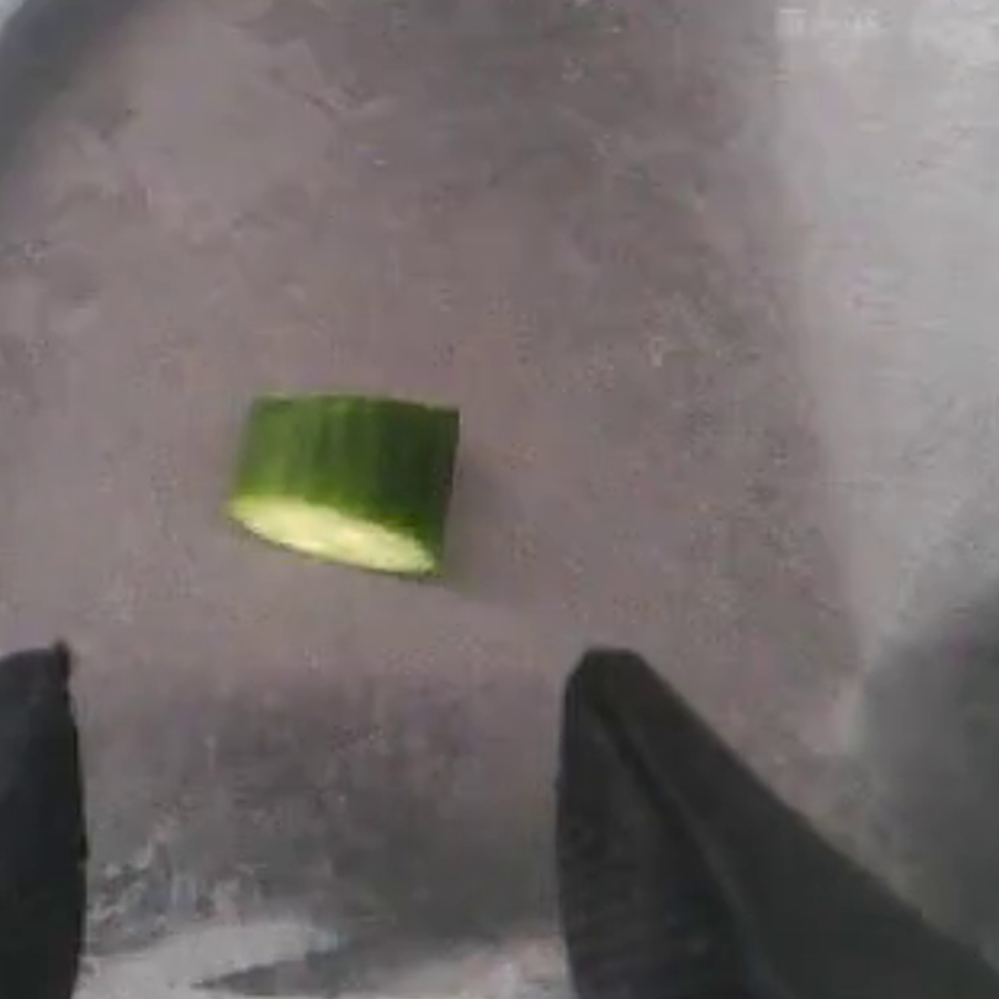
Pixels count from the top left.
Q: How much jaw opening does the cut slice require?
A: 2.2 centimetres
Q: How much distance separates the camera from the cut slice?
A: 14.8 centimetres
